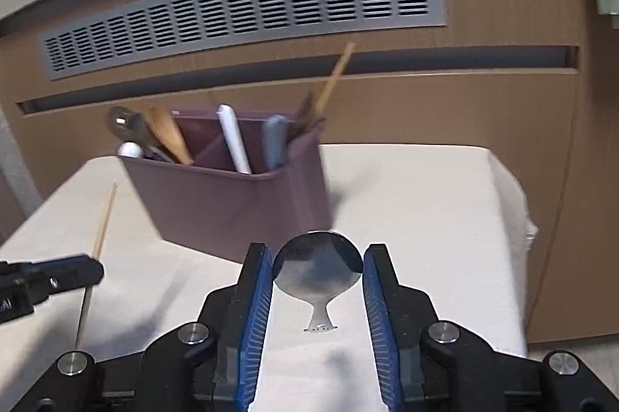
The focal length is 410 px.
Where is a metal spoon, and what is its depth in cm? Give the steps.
Pixel: (317, 264)
Edges: (292, 296), (359, 253)
Size in the image = √((359 − 292)² + (296 − 253)²) = 80 px
Real size ≈ 2.6 cm
Distance from the camera = focal length × real size / size in the image = 410 × 2.6 / 80 = 13.3 cm
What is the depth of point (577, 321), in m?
0.559
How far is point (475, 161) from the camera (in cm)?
42.2
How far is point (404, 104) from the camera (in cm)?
44.8
